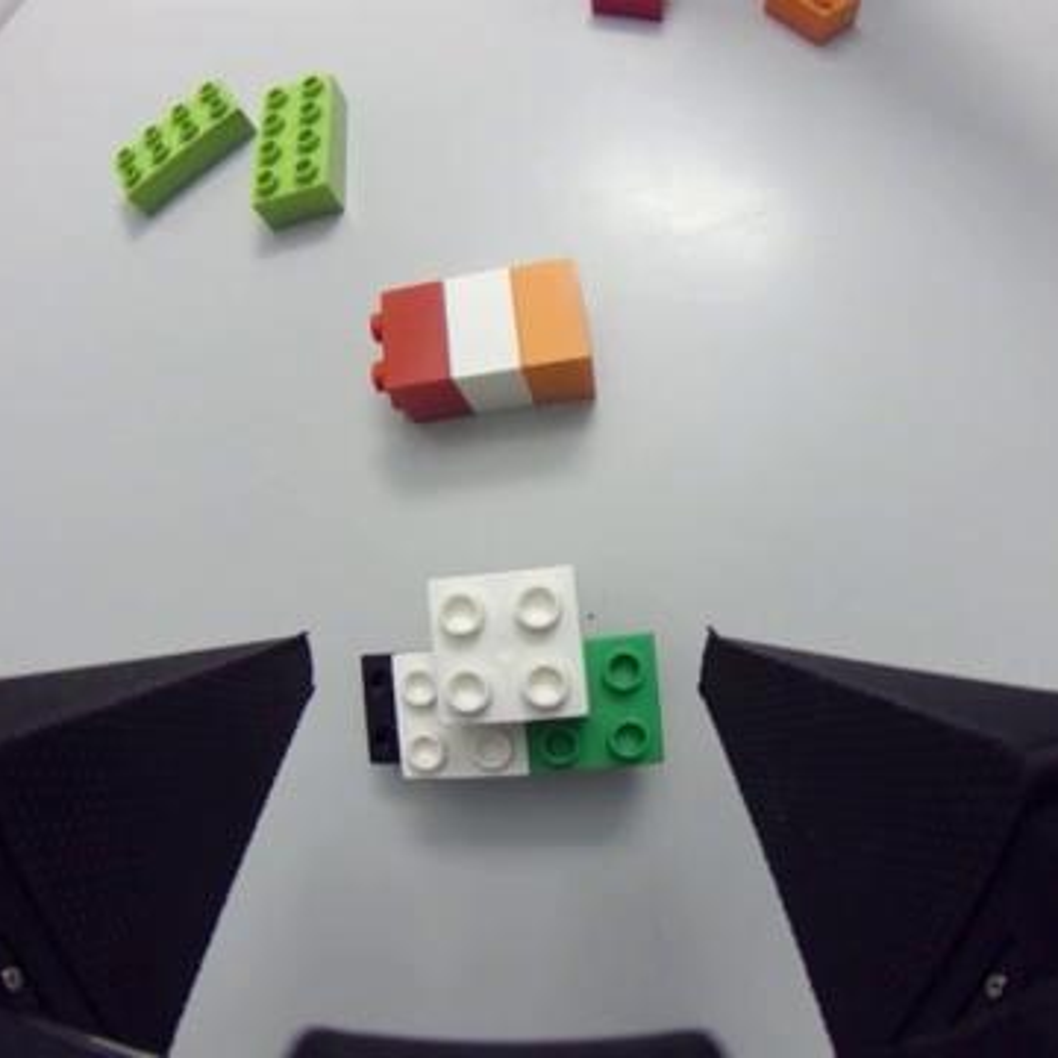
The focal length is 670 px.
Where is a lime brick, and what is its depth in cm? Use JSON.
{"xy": [201, 130], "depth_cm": 23.8}
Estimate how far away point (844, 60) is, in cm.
21.5
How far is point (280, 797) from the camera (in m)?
0.190
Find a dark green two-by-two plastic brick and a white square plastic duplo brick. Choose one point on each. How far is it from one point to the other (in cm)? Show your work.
Dark green two-by-two plastic brick: at (612, 736), depth ≈ 14.0 cm
White square plastic duplo brick: at (504, 615), depth ≈ 13.5 cm
Difference across the image ≈ 3.8 cm
Depth difference = 14.0 − 13.5 = 0.5 cm
Straight-line distance = √(difference across the image² + depth difference²) = √(3.8² + 0.5²) = 3.8 cm
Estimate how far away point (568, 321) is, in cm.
17.4
